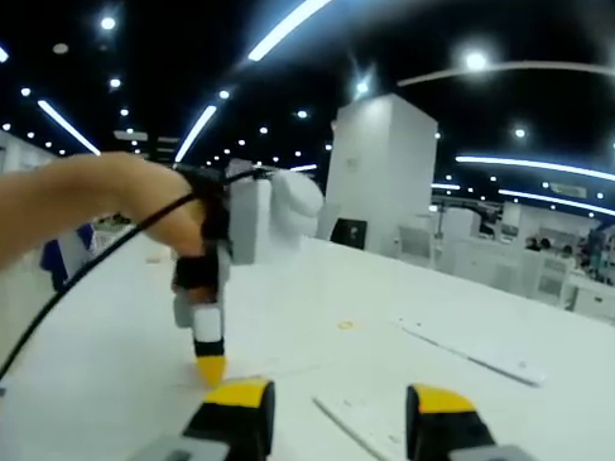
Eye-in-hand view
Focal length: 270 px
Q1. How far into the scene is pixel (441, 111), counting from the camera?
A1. 3122 millimeters.

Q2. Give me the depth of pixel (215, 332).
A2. 193 millimeters.

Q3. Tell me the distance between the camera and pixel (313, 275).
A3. 664 millimeters.

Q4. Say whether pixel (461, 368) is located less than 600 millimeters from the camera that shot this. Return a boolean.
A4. True

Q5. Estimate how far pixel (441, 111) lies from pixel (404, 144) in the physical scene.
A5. 999 millimeters.

